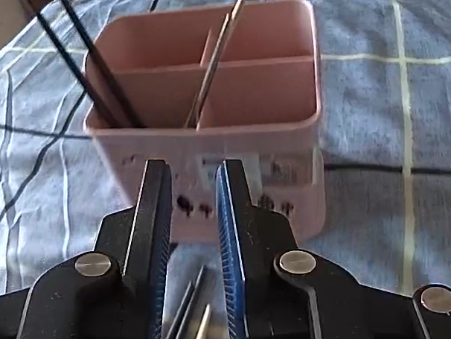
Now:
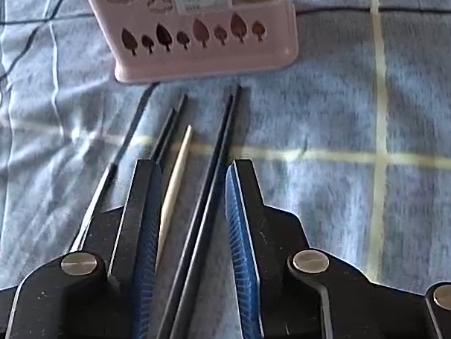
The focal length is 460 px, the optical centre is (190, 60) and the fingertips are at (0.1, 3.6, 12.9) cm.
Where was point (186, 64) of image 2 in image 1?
[206, 229]
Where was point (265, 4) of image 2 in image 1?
[298, 188]
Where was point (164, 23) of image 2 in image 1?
[187, 195]
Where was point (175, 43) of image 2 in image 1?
[196, 211]
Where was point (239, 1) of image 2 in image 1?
[269, 184]
